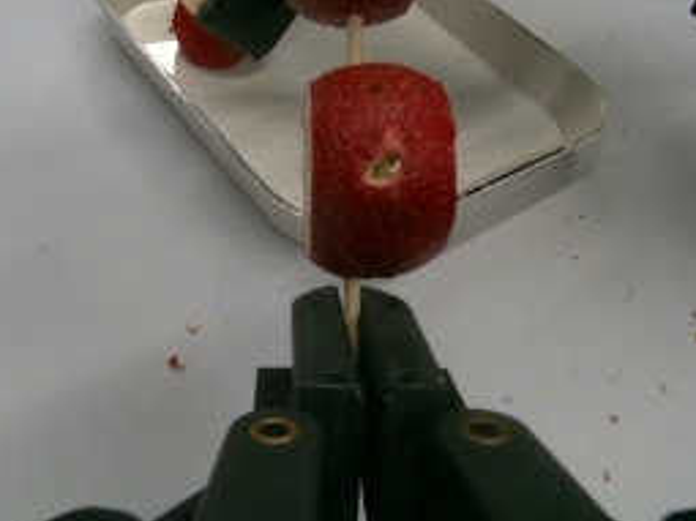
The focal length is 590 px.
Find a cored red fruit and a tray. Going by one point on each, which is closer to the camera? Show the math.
Cored red fruit: at (383, 129), depth ≈ 7.4 cm
Tray: at (528, 102), depth ≈ 23.7 cm
Compare the depths: 7.4 < 23.7
Closer: cored red fruit
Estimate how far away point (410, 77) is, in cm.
7.7
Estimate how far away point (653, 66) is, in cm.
28.2
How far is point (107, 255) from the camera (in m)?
0.158
